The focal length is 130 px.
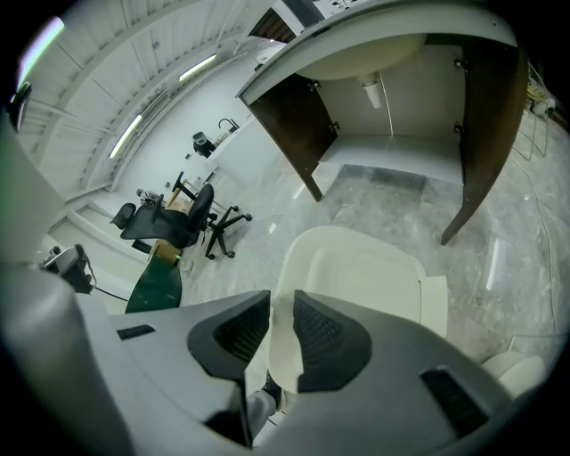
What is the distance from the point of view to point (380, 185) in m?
0.696

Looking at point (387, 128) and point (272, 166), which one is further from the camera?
point (272, 166)

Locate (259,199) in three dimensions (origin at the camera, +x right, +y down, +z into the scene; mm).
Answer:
(-283, -265, 1387)

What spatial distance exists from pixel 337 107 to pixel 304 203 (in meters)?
0.671

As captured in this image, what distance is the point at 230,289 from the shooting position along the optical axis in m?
0.993

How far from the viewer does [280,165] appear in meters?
1.521

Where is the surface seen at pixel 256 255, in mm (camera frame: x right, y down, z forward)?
(-227, 239, 1006)

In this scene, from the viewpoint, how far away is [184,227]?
93.8cm

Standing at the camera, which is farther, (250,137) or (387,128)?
(250,137)

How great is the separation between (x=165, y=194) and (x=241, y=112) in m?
3.802

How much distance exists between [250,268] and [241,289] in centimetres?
17.1

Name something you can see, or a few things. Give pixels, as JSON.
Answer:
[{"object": "cream lid", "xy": [366, 276]}]

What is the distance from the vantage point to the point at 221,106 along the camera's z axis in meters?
3.315

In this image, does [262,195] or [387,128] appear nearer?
[387,128]

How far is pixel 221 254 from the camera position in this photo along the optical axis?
1.311m

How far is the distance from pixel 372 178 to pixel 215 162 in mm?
1591

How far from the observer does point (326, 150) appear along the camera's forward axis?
0.779 metres

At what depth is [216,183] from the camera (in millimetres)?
3060
